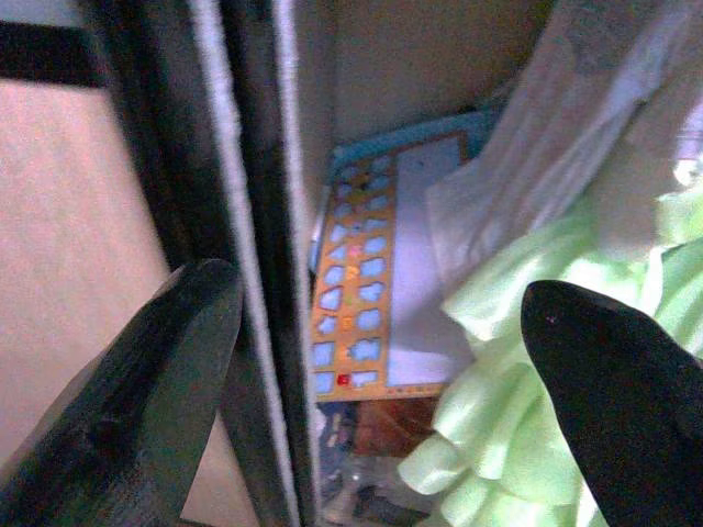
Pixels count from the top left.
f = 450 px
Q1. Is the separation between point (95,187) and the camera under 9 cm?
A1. no

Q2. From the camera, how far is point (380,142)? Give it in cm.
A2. 65.8

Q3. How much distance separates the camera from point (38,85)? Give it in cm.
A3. 17.2

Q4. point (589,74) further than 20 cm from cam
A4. yes

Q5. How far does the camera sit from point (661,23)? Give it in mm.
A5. 267

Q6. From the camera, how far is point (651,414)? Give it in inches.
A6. 2.4

